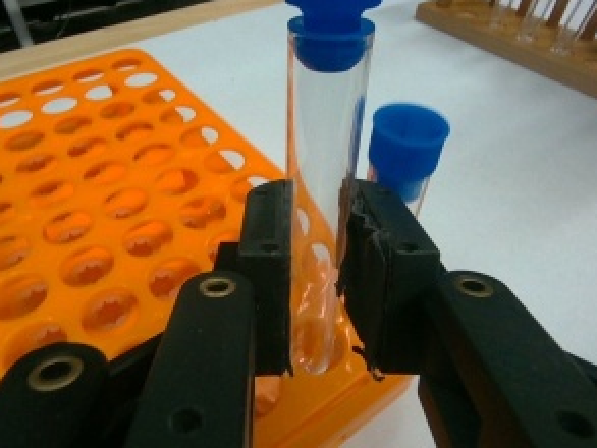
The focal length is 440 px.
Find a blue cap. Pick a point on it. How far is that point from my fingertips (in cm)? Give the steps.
Where the fingertips would meet: at (314, 233), depth ≈ 11.4 cm
Blue cap: at (410, 127), depth ≈ 9.9 cm
Forward = object depth - fingertip depth = 9.9 - 11.4 = -1.5 cm
Right of the fingertips ≈ 2.0 cm
Down from the fingertips ≈ -2.5 cm
Straight-line distance = sqrt(forward^2 + right^2 + down^2) = sqrt((-1.5)^2 + 2.0^2 + (-2.5)^2) = 3.5 cm
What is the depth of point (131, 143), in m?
0.203
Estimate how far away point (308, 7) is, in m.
0.061
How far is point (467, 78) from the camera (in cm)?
34.7
